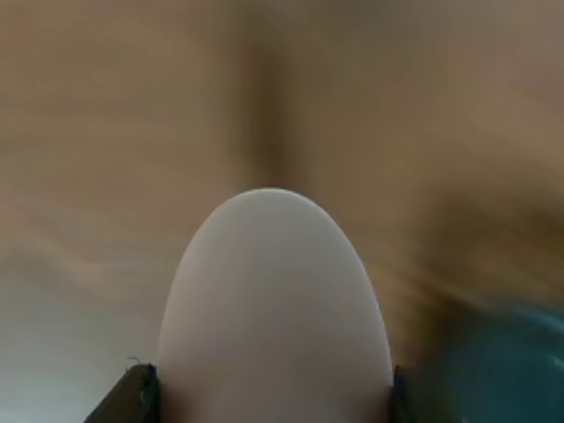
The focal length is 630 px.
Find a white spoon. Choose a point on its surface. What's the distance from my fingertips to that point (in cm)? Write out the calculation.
Where the fingertips would meet: at (258, 401), depth ≈ 9.5 cm
White spoon: at (275, 367), depth ≈ 8.7 cm
Forward = object depth - fingertip depth = 8.7 - 9.5 = -0.8 cm
Right of the fingertips ≈ 0.2 cm
Down from the fingertips ≈ -0.8 cm
Distance = √(forward² + right² + down²) = √((-0.8)² + 0.2² + (-0.8)²) = 1.1 cm
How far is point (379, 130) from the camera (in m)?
0.362
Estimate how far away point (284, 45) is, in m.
0.360
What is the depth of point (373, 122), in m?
0.363
